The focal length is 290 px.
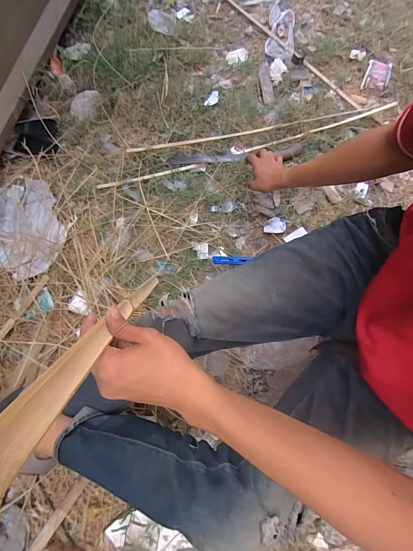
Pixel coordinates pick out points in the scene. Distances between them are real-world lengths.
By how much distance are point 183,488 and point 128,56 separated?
108.9 centimetres

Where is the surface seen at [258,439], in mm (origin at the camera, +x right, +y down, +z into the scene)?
(49, 152, 278)

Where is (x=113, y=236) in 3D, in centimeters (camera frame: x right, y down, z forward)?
(-26.4, -11.4, 80.7)

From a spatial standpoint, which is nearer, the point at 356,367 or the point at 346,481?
the point at 346,481

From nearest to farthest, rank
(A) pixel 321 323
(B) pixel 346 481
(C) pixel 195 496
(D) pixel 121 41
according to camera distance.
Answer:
(B) pixel 346 481 → (C) pixel 195 496 → (A) pixel 321 323 → (D) pixel 121 41

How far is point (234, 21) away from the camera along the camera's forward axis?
93.0cm

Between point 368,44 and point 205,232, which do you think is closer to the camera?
point 205,232

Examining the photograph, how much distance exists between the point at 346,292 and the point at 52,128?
920 mm

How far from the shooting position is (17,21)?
0.73 m

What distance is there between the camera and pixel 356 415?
0.44 metres

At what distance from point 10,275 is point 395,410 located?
2.917 feet

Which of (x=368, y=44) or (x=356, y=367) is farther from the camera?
(x=368, y=44)

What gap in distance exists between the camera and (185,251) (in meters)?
0.81

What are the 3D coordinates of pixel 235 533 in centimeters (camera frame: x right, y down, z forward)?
(4.0, 35.3, 41.8)

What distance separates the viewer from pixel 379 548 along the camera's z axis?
0.26 metres

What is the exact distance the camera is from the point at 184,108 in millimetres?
831

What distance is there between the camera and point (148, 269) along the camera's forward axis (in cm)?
79.9

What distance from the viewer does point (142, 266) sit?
79.6 cm

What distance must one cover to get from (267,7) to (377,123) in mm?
574

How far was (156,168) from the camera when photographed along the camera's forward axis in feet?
2.73

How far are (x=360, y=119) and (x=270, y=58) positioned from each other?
0.36m

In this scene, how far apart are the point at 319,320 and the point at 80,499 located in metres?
0.69

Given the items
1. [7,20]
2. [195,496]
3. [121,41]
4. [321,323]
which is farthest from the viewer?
[121,41]
